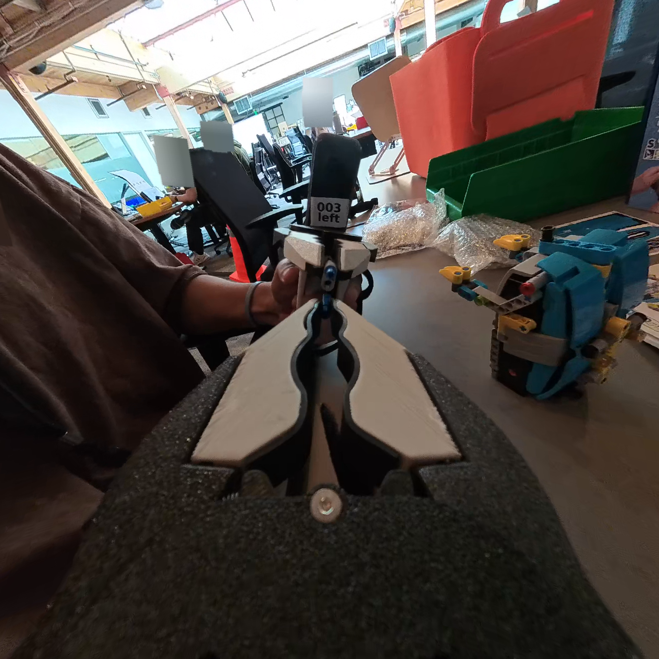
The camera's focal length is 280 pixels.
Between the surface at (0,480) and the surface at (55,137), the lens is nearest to the surface at (0,480).
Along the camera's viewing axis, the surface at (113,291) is 327 mm out.
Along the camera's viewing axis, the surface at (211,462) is 63 mm out.
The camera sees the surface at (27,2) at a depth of 3284 mm.
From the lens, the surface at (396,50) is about 4951 mm away.
